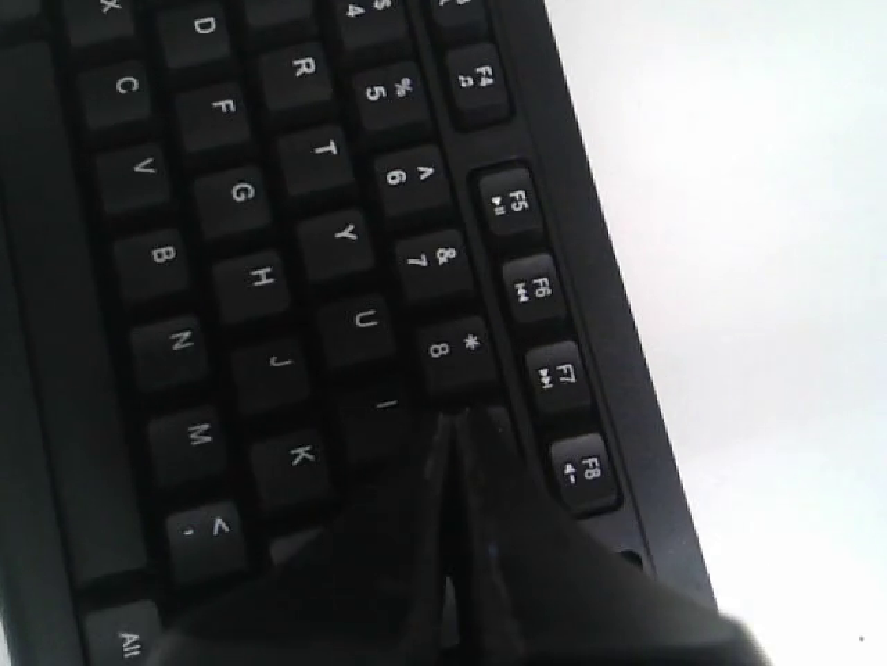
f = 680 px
Only counting the approach direction, the keyboard at pixel x=251, y=236 is forward of the fingertip plane by 4.0 centimetres.
Relative to where the gripper currently aims, the keyboard at pixel x=251, y=236 lies 4.1 centimetres to the left and 3.7 centimetres up.
